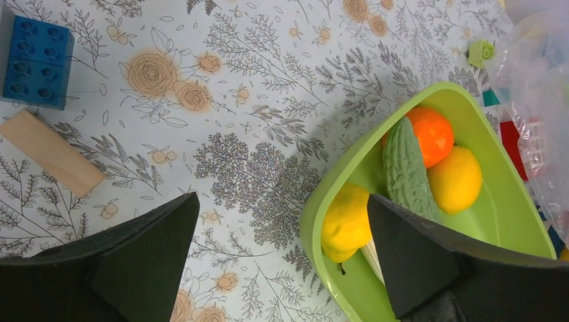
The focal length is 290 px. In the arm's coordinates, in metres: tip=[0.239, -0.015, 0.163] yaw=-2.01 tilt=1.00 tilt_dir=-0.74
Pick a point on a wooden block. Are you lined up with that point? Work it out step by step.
Wooden block: at (26, 132)
Spot straight below the gripper: (219, 191)
Offset right in the image ≈ -0.150 m
Offset up in the image ≈ 0.048 m
Image right, in the arm's axes = (cos(yaw), sin(yaw)) = (cos(-2.01), sin(-2.01)) = (-0.425, -0.905)
Image up, in the arm's axes = (-sin(yaw), cos(yaw)) = (0.905, -0.425)
Move = offset right × image right + offset up × image up = -0.150 × (-0.425, -0.905) + 0.048 × (0.905, -0.425) = (0.107, 0.115) m
Target = tip + move = (0.239, -0.015) + (0.107, 0.115) = (0.346, 0.100) m
Distance to move = √(0.107² + 0.115²) = 0.157 m
Lined up (within 0.02 m)? 0.157 ≥ 0.02, so no
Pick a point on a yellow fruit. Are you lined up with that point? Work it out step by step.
Yellow fruit: at (455, 174)
Spot straight below the gripper: (219, 191)
Offset right in the image ≈ 0.275 m
Offset up in the image ≈ 0.019 m
Image right, in the arm's axes = (cos(yaw), sin(yaw)) = (cos(-2.01), sin(-2.01)) = (-0.425, -0.905)
Image up, in the arm's axes = (-sin(yaw), cos(yaw)) = (0.905, -0.425)
Move = offset right × image right + offset up × image up = 0.275 × (-0.425, -0.905) + 0.019 × (0.905, -0.425) = (-0.100, -0.257) m
Target = tip + move = (0.239, -0.015) + (-0.100, -0.257) = (0.139, -0.272) m
Distance to move = √((-0.100)² + (-0.257)²) = 0.276 m
Lined up (within 0.02 m)? 0.276 ≥ 0.02, so no
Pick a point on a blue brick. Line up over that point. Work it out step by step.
Blue brick: at (36, 80)
Spot straight below the gripper: (219, 191)
Offset right in the image ≈ -0.145 m
Offset up in the image ≈ 0.088 m
Image right, in the arm's axes = (cos(yaw), sin(yaw)) = (cos(-2.01), sin(-2.01)) = (-0.425, -0.905)
Image up, in the arm's axes = (-sin(yaw), cos(yaw)) = (0.905, -0.425)
Move = offset right × image right + offset up × image up = -0.145 × (-0.425, -0.905) + 0.088 × (0.905, -0.425) = (0.141, 0.094) m
Target = tip + move = (0.239, -0.015) + (0.141, 0.094) = (0.380, 0.079) m
Distance to move = √(0.141² + 0.094²) = 0.169 m
Already lined up (within 0.02 m)? 0.169 ≥ 0.02, so no
